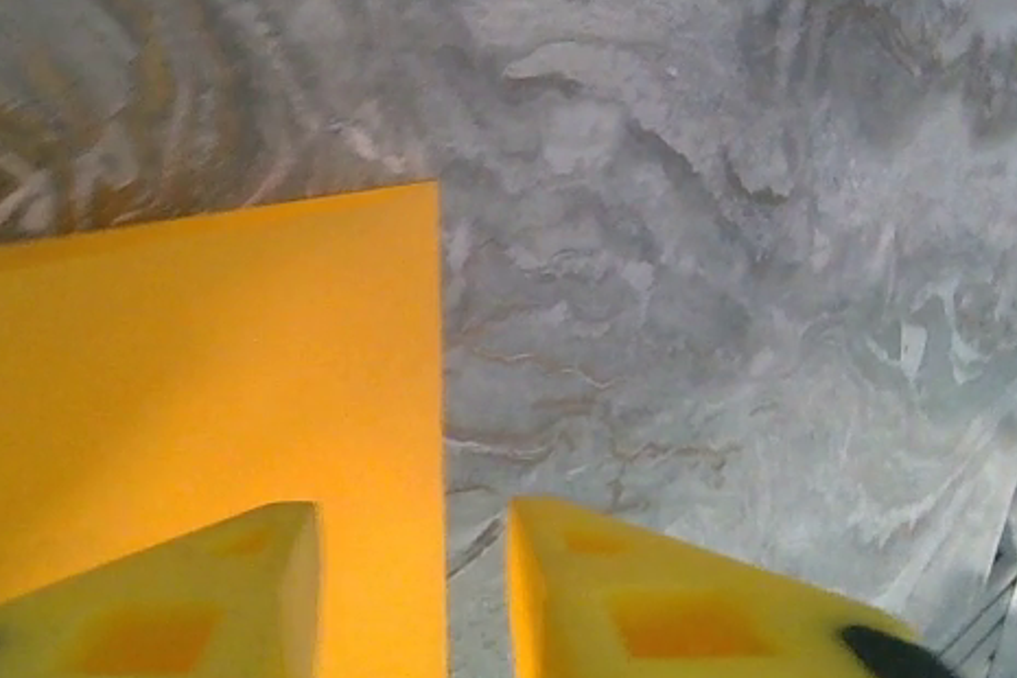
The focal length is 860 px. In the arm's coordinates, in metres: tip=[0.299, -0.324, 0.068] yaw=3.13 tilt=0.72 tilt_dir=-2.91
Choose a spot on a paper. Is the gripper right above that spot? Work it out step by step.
Paper: pixel (123, 396)
Where the gripper would land: (204, 391)
Gap right in the image ≈ -0.012 m
Gap up in the image ≈ 0.004 m
Image right, in the arm's axes = (cos(yaw), sin(yaw)) = (cos(3.13), sin(3.13)) = (-1.000, 0.012)
Image up, in the arm's axes = (-sin(yaw), cos(yaw)) = (-0.012, -1.000)
Move = gap right · image right + gap up · image up = -0.012 · (-1.000, 0.012) + 0.004 · (-0.012, -1.000) = (0.012, -0.004) m
New position = tip + move = (0.299, -0.324) + (0.012, -0.004) = (0.311, -0.328) m
Distance to move = √(0.012² + (-0.004)²) = 0.013 m
Lined up (within 0.02 m)? 0.013 < 0.02, so yes
